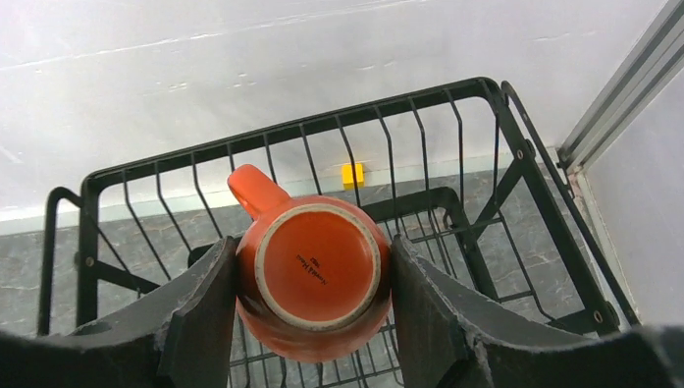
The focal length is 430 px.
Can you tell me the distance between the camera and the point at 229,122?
0.42 m

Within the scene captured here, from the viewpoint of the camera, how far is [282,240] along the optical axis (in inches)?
4.97

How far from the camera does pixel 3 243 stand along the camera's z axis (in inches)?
20.68

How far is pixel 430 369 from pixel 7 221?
25.28 inches

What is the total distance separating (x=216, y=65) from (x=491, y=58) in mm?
241

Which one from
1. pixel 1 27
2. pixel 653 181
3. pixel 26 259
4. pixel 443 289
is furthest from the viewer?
pixel 26 259

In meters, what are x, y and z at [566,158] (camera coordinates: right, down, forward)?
(0.273, -0.043, 0.528)

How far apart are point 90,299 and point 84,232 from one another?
0.133 feet

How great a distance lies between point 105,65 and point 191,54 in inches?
2.85

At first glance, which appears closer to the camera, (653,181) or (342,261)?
(342,261)

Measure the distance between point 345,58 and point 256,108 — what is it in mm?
102

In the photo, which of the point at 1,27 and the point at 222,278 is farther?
the point at 1,27

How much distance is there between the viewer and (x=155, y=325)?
7.4 cm

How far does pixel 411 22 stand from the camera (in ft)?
1.11

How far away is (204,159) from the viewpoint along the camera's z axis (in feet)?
0.85

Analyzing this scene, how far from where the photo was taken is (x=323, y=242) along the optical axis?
0.13 meters

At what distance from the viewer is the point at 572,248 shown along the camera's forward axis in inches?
8.65

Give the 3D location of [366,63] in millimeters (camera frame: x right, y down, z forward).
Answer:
(21, -114, 373)

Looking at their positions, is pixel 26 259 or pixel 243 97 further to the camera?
pixel 26 259

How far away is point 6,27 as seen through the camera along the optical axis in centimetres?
29.7

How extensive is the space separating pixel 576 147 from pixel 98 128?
0.53 m

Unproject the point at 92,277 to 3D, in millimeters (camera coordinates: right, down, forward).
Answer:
(-149, 50, 245)

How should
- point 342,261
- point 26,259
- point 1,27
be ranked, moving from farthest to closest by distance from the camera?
point 26,259, point 1,27, point 342,261
